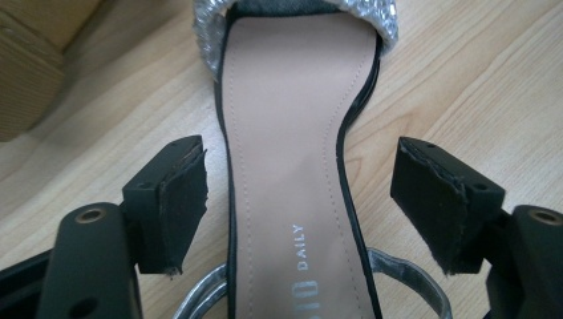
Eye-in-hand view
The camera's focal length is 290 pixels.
Question: i need the depth for the spot at (329, 79)
Use centimeters. Roughly is fine. Reply in plain English.
Answer: Maybe 14 cm.

Question: So how far away from us is the spot at (363, 291) in this picture (centimeters)? Roughly is fine. Reply in plain English.
Answer: Maybe 10 cm.

Question: Give the depth of the spot at (502, 142) relative to the camera. Use centimeters. Roughly is fine. Reply in plain English.
Answer: 16 cm, roughly.

Question: From this vantage point, how far off is the spot at (264, 132) (centimeters)? Roughly is fine. Reply in plain English.
Answer: Depth: 13 cm.

Question: Tell me how far it is between the spot at (363, 291) and the spot at (329, 79). Use centimeters. Roughly is fine. Reply in plain English.
Answer: approx 10 cm

